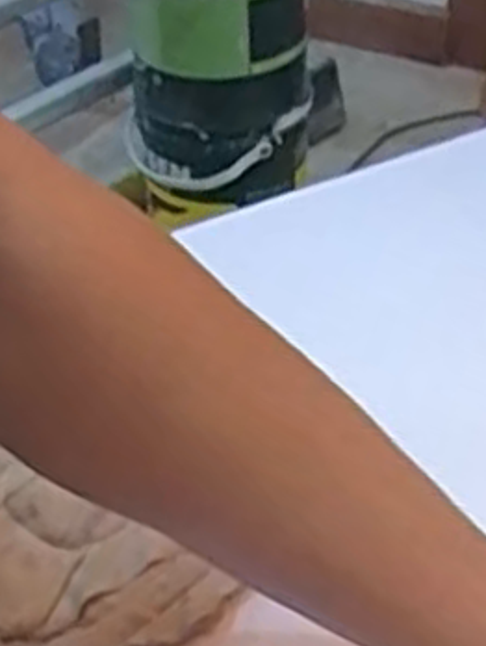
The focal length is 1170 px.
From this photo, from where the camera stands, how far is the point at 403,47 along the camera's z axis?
5.212 ft

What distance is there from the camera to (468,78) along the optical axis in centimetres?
155.8

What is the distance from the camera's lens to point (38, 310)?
34.5 cm

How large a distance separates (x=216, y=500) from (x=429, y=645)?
0.086 metres

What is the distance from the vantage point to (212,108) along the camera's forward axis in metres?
1.056

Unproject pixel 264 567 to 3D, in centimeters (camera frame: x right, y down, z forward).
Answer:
(0.7, 7.8, 39.3)

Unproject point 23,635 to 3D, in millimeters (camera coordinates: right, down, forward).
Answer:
(-86, 121, 475)

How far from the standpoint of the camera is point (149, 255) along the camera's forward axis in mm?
359

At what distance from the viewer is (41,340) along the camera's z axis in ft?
1.145

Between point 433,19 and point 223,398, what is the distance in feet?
4.195

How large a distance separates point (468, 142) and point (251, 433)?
43.0 centimetres

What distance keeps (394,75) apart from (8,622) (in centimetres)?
121.9

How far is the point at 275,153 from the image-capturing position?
1.096 meters

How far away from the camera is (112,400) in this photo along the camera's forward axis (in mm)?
357

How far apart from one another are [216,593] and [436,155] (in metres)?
0.361

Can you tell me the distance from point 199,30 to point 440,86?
0.651 m

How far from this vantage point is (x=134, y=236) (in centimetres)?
35.8

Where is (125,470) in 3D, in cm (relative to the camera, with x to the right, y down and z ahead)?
(-3.6, 4.5, 36.8)
